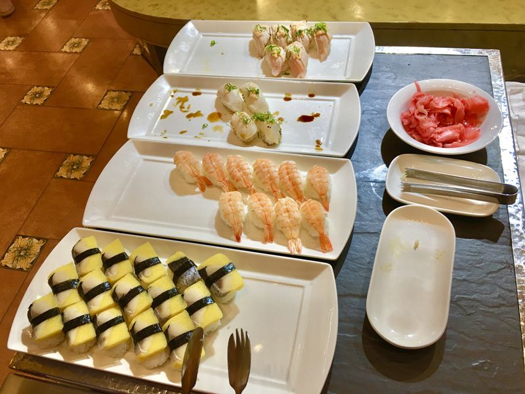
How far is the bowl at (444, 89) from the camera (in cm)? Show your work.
Edge pixels: (386, 116), (502, 116)
Real size ≈ 19.0 cm
Size in the image = 502 - 386 = 116 px
Focal length ≈ 440 px
Depth = focal length × real size / size in the image = 440 × 19.0 / 116 = 72.1 cm
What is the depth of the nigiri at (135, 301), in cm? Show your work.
Edge pixels: (118, 279), (141, 312)
Real size ≈ 5.1 cm
Size in the image = √((141 - 118)² + (312 - 279)²) = 40 px
Depth = focal length × real size / size in the image = 440 × 5.1 / 40 = 56.1 cm
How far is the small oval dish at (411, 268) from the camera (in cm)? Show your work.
Edge pixels: (422, 205), (401, 347)
Real size ≈ 18.0 cm
Size in the image = √((422 - 401)² + (347 - 205)²) = 144 px
Depth = focal length × real size / size in the image = 440 × 18.0 / 144 = 55.0 cm
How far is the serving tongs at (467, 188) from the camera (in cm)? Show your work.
Edge pixels: (405, 177), (518, 193)
Real size ≈ 16.2 cm
Size in the image = √((518 - 405)² + (193 - 177)²) = 114 px
Depth = focal length × real size / size in the image = 440 × 16.2 / 114 = 62.5 cm
